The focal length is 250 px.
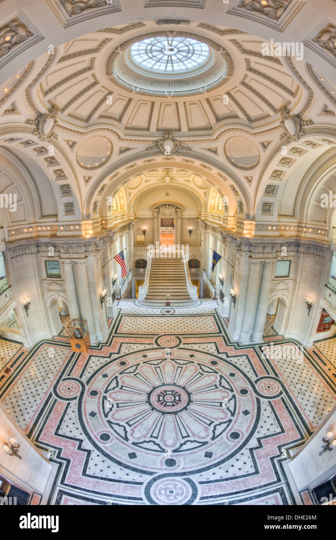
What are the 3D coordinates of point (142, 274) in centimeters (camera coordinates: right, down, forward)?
(-281, 53, 2711)

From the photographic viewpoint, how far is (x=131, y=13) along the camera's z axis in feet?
13.9

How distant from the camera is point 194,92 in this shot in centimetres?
942

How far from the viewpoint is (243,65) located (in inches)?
307

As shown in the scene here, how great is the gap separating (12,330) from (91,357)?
5064 mm

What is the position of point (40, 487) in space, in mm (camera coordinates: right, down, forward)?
(-3631, 6177, 7078)

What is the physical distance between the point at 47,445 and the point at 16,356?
6057 millimetres

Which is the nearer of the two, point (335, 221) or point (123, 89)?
point (123, 89)

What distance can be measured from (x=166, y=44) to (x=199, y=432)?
43.0 feet

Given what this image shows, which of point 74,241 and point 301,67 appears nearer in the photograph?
point 301,67

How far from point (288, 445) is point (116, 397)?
6630mm

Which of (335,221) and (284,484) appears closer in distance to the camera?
(284,484)

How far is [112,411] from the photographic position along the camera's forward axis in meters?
9.85

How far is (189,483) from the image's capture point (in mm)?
7398

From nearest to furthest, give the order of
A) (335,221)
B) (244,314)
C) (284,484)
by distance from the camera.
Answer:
1. (284,484)
2. (335,221)
3. (244,314)

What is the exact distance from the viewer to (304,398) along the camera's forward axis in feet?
33.9

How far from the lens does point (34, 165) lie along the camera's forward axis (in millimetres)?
11805

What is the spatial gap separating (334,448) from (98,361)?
1007 centimetres

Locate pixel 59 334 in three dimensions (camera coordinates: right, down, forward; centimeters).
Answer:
(-655, 389, 1511)

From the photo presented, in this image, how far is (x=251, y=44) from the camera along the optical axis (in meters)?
6.63

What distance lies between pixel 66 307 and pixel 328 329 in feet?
54.2

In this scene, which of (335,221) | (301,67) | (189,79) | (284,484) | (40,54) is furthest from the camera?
(335,221)

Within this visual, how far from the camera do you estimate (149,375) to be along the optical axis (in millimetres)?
11719
